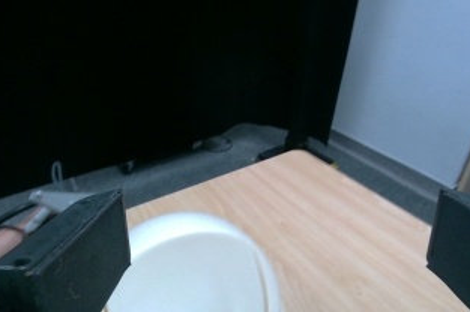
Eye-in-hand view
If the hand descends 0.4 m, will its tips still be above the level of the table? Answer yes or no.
no
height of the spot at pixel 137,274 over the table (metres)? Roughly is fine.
It's 0.20 m up.
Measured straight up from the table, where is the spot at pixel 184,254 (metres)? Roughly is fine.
Its height is 0.20 m.
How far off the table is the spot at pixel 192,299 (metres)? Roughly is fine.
Its height is 0.18 m.
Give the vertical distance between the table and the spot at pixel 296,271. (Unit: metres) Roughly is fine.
Its height is 0.00 m.
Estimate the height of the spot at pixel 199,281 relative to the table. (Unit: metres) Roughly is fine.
It's 0.18 m up.
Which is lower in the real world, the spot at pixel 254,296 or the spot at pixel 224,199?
It's the spot at pixel 224,199.
